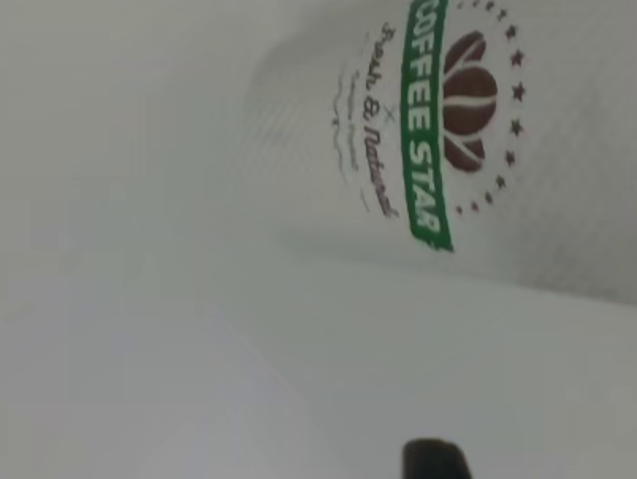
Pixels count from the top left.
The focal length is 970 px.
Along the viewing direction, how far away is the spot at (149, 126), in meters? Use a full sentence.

The spot at (149, 126) has a depth from the camera of 0.352 meters.

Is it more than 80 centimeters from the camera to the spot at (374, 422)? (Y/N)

N

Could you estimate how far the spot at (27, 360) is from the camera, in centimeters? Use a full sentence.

In this image, the depth of the spot at (27, 360) is roughly 42.8 centimeters.

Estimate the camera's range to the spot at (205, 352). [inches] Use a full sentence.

The camera sees the spot at (205, 352) at a depth of 14.6 inches.

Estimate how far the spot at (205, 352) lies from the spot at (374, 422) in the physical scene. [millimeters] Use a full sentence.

In the real scene, the spot at (374, 422) and the spot at (205, 352) are separated by 74 millimeters, point to point.

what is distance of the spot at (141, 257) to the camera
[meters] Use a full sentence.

In this image, the depth of the spot at (141, 257) is roughly 0.374 meters.

